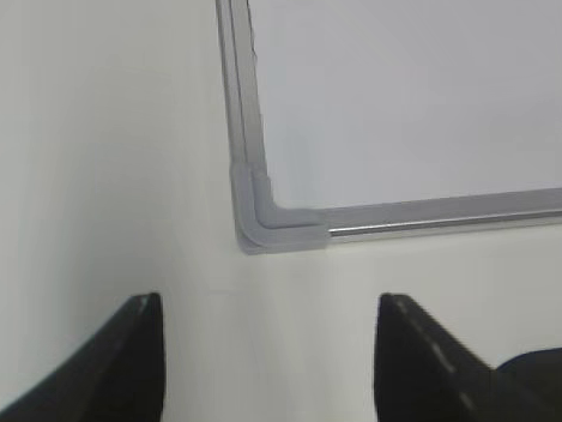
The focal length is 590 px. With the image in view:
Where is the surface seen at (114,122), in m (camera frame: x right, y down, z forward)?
(-0.098, -0.052, 0.341)

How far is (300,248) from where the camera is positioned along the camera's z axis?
32.5 cm

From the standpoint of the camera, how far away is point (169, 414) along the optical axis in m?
0.299

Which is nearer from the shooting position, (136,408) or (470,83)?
(136,408)

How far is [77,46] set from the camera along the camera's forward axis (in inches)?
13.96

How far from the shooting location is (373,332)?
31.5 centimetres

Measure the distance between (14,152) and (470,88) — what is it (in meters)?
0.270

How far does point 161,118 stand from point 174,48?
4.7cm

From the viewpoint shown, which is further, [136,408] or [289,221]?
[289,221]

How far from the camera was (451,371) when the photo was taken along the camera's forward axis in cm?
9.0

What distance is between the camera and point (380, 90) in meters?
0.352

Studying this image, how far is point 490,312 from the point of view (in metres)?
0.321

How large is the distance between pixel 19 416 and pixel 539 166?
1.068ft

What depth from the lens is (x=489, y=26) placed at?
1.204 ft

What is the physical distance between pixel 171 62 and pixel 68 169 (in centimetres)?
8.9

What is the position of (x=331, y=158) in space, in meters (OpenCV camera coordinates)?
(0.029, -0.030, 0.339)

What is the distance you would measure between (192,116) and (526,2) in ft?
0.721

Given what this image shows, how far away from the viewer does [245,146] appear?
33.9cm

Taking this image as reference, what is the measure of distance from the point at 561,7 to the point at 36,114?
12.87 inches

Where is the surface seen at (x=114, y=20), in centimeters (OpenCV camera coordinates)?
(-10.4, -11.9, 36.0)
